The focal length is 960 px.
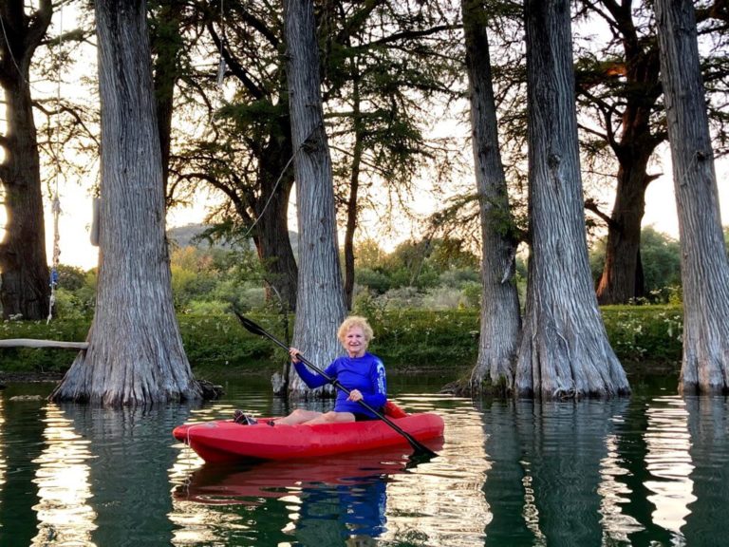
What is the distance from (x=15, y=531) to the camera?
17.6 feet

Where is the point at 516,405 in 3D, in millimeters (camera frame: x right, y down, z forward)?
(1936, 1683, 12242)

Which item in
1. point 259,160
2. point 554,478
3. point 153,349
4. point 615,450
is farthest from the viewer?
point 259,160

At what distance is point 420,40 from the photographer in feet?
70.7

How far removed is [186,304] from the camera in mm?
31422

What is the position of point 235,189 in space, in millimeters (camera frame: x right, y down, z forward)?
(-3182, -2078, 23828)

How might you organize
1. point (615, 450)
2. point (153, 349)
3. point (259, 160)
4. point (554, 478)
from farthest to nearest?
point (259, 160)
point (153, 349)
point (615, 450)
point (554, 478)

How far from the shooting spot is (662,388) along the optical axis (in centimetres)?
1448

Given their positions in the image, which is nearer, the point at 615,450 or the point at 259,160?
the point at 615,450

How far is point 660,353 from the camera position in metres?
19.1

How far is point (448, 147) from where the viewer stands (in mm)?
21297

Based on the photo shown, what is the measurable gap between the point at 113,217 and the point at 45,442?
4.64 metres

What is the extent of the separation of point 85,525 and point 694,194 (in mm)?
10449

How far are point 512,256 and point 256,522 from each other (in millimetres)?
9509

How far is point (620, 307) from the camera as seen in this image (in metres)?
21.2

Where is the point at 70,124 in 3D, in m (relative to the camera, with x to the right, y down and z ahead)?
(-6.91, -3.50, 22.67)

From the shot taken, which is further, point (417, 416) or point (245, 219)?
point (245, 219)

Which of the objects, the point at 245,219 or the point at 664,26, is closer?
the point at 664,26

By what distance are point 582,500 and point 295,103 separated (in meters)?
9.83

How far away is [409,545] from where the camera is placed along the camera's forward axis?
16.3 ft

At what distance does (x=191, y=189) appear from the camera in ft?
79.8

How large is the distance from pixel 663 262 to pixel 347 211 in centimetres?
2064

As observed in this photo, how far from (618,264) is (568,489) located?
18.0 metres
